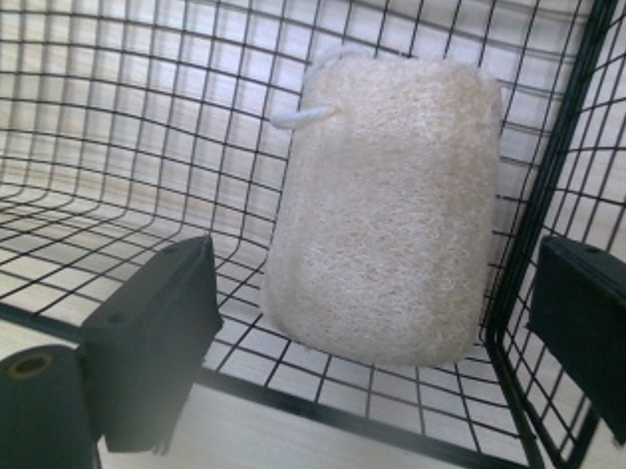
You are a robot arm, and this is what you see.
closer to camera (the spot at [557, 20] vs the spot at [330, 263]): The spot at [330, 263]
far object the spot at [20, 305] vs the spot at [303, 352]: The spot at [20, 305]
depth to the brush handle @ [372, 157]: No brush handle in this image
less depth (the loofah sponge @ [382, 219] vs the spot at [64, 279]): The loofah sponge @ [382, 219]
basket position in the image: [64, 126]
